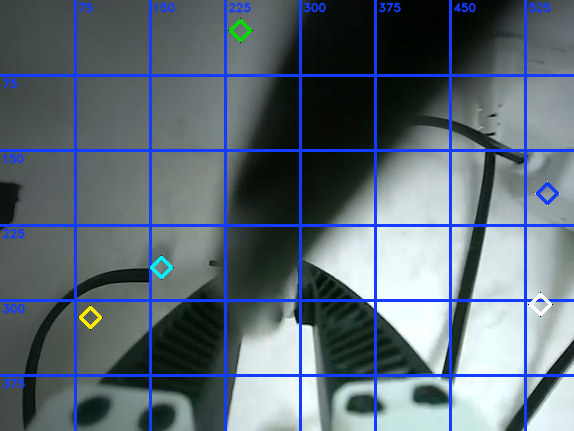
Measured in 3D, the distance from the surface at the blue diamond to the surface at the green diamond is 0.134 m.
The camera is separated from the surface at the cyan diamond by 0.157 m.
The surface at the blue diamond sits 0.148 m from the camera.
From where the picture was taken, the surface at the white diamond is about 0.168 m away.
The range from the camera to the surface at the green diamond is 0.167 m.
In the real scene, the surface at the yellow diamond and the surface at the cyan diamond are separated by 0.032 m, point to point.
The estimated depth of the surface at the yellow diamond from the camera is 0.155 m.
